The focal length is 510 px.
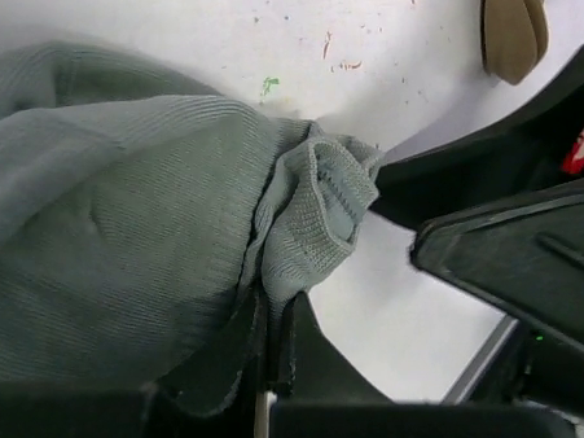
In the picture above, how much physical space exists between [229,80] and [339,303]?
0.103 m

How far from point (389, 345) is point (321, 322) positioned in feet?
0.211

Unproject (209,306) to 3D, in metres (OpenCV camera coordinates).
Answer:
(-0.021, 0.023, 0.131)

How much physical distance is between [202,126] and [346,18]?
85 millimetres

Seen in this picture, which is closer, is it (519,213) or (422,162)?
(519,213)

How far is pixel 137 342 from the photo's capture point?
0.389 ft

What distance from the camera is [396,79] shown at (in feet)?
0.689

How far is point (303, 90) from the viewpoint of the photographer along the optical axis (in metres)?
0.165

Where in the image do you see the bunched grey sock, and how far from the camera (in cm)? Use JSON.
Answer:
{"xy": [84, 235], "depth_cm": 10.7}

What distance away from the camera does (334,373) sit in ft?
0.273

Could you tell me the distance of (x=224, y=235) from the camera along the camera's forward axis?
13.2 cm

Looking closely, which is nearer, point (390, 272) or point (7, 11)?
point (7, 11)

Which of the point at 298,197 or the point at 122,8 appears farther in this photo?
the point at 298,197

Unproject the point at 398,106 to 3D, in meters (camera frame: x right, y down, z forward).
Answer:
(0.045, -0.047, 0.214)

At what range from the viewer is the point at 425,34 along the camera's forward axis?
0.222 m

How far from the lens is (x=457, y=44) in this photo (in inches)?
9.76

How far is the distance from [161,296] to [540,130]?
15.6 cm

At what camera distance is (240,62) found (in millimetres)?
143
